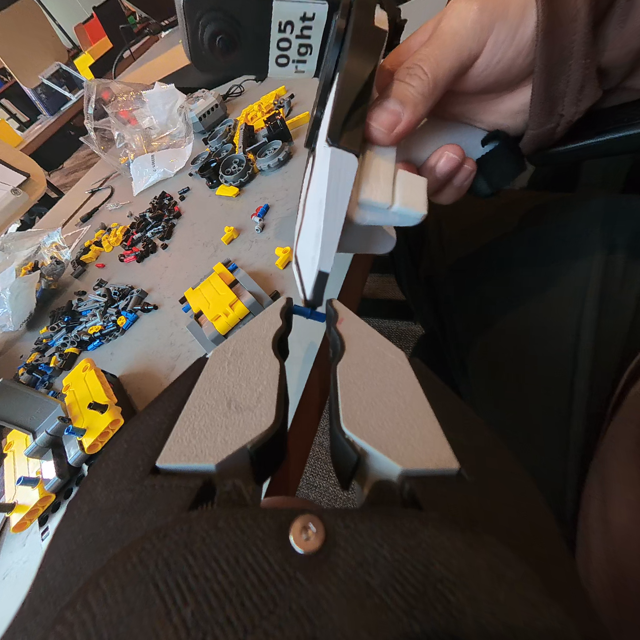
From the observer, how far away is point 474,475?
0.205ft

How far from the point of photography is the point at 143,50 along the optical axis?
173.1 centimetres

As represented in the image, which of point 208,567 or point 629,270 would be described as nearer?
point 208,567

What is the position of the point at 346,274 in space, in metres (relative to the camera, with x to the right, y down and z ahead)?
(0.017, -0.029, 0.194)

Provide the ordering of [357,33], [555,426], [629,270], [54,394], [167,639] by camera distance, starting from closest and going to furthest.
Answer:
[167,639] < [357,33] < [555,426] < [629,270] < [54,394]

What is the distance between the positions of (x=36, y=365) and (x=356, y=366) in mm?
326

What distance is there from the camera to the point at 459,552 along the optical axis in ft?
0.15

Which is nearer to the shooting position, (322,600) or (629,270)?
(322,600)

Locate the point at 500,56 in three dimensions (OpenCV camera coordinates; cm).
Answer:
(8.6, -12.6, 14.9)

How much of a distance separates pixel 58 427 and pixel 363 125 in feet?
0.73

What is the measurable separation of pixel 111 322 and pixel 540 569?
320 mm

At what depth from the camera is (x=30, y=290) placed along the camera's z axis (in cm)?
31.2

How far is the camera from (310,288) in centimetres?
13.0

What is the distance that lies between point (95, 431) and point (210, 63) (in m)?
0.22

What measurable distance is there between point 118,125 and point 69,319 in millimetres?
333

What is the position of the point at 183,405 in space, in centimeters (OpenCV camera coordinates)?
(-3.6, 2.3, 7.6)

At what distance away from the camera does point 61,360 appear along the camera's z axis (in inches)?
10.27

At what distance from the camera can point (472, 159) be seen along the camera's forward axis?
0.17 m

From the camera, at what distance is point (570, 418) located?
0.596 ft

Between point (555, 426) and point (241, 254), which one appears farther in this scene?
point (241, 254)

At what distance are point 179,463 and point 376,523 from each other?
0.139 ft

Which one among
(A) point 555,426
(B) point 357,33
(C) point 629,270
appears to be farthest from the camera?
(C) point 629,270

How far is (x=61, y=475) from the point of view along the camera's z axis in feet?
0.49
